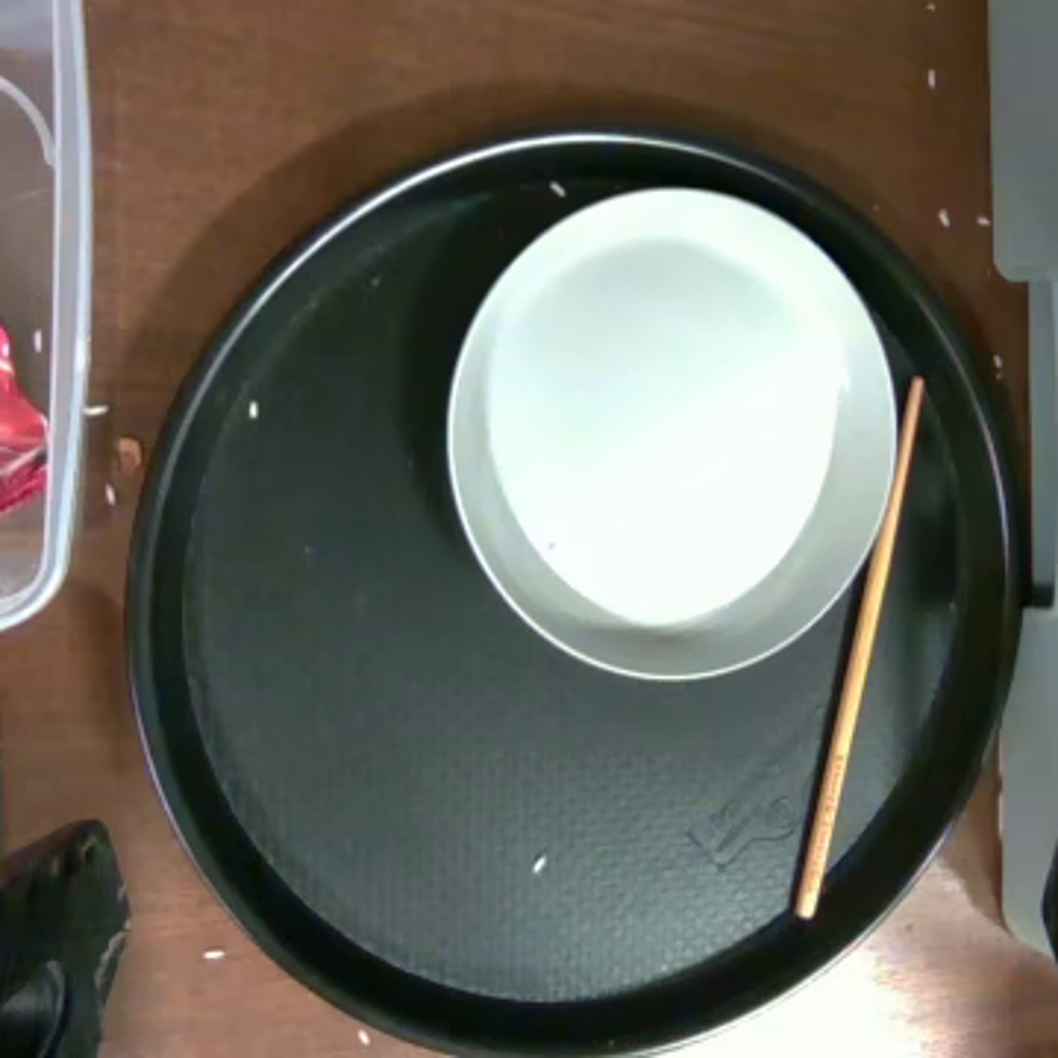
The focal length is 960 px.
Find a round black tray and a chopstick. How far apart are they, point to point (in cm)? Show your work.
Round black tray: at (489, 824), depth ≈ 37.0 cm
Chopstick: at (915, 401), depth ≈ 41.4 cm
Offset in the image plane ≈ 24.8 cm
Depth offset = 41.4 − 37.0 = 4.4 cm
Distance = √(offset in the image plane² + depth offset²) = √(24.8² + 4.4²) = 25.2 cm
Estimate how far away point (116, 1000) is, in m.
0.333
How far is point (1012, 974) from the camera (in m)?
0.467
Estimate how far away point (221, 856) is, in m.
0.327
